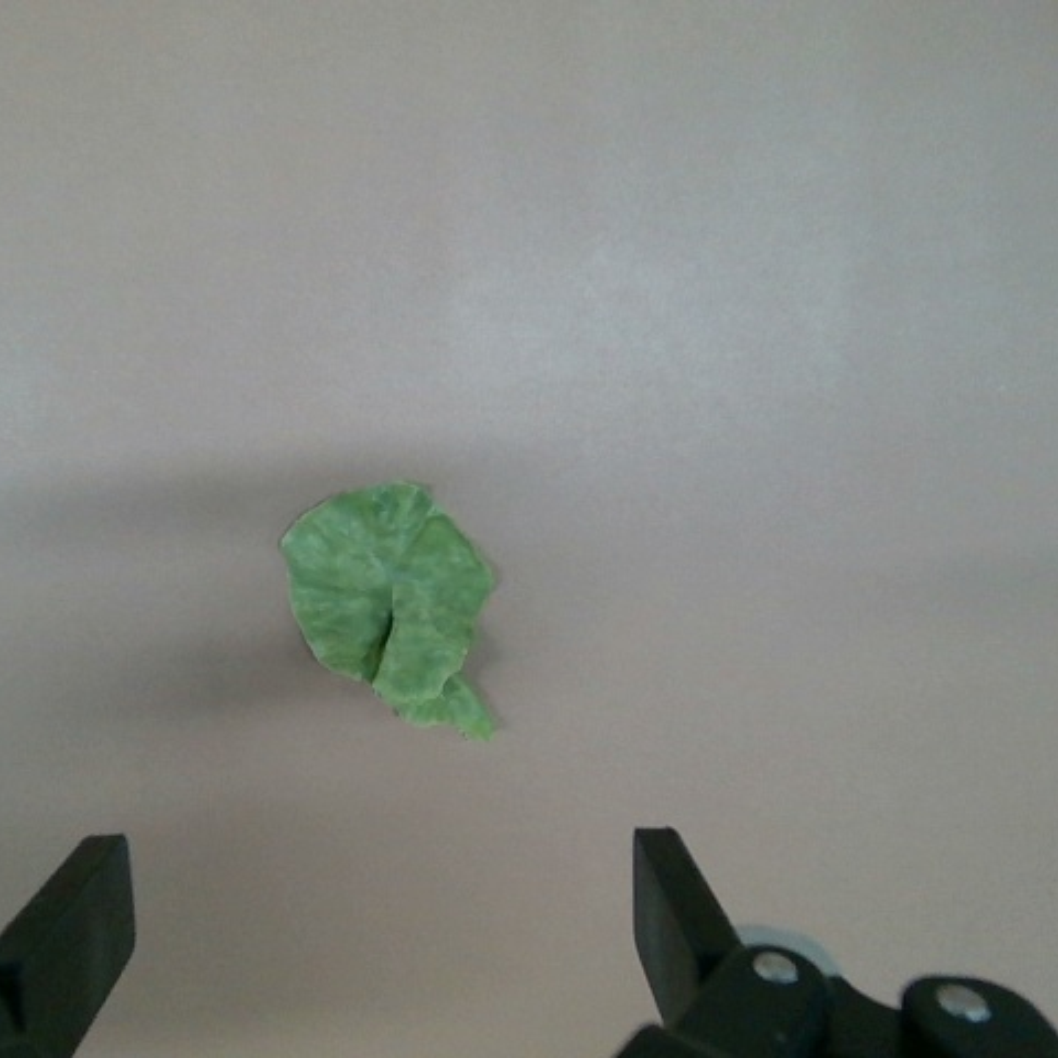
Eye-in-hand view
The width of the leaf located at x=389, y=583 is 0.097 m.
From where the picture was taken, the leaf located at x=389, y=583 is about 0.447 m away.
